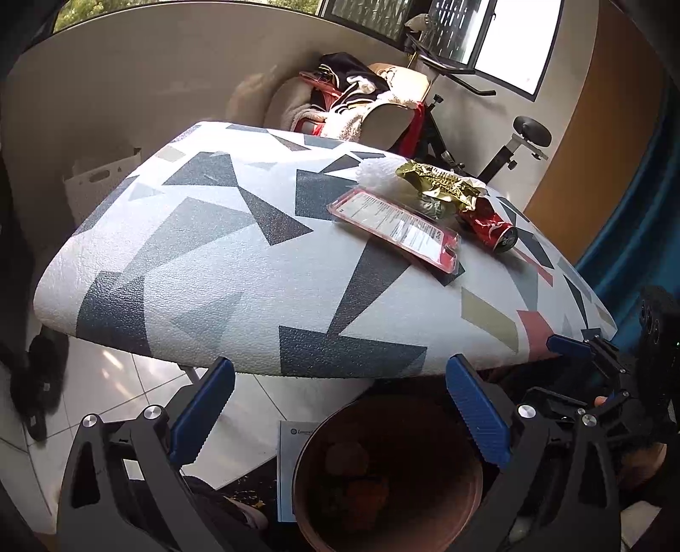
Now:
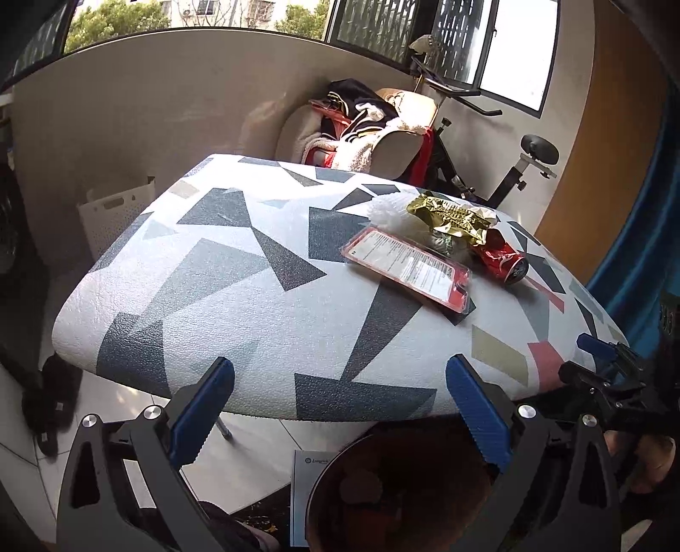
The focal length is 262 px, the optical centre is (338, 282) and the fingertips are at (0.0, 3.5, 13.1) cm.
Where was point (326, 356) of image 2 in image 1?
[311, 309]
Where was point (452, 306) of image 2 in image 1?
[441, 266]
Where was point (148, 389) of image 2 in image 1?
[127, 347]
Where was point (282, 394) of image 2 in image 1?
[265, 347]
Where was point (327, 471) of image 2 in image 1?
[311, 441]
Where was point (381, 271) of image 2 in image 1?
[369, 228]
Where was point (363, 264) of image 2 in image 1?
[351, 222]
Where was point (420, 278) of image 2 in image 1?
[409, 238]
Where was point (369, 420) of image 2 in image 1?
[356, 377]
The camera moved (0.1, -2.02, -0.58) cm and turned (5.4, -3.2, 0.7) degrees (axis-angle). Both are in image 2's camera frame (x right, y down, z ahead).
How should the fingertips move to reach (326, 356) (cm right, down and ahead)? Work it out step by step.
In image 1: (311, 309)
Lens distortion: too large to triangulate
Estimated depth ≈ 20.9 cm
Right of the camera ≈ -1.0 cm
Down from the camera ≈ 6.1 cm
Offset = (right, down, depth) - fingertips = (-1.0, 6.1, 20.9) - (0.0, 3.5, 13.1) = (-1.0, 2.6, 7.8) cm
Between the fingers? no
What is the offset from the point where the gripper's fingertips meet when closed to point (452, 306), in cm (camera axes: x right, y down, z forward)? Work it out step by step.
In image 1: (441, 266)
Lens distortion: too large to triangulate
Estimated depth ≈ 26.9 cm
Right of the camera ≈ 12.6 cm
Down from the camera ≈ 2.7 cm
Offset = (right, down, depth) - fingertips = (12.6, 2.7, 26.9) - (0.0, 3.5, 13.1) = (12.6, -0.8, 13.8) cm
Between the fingers? no
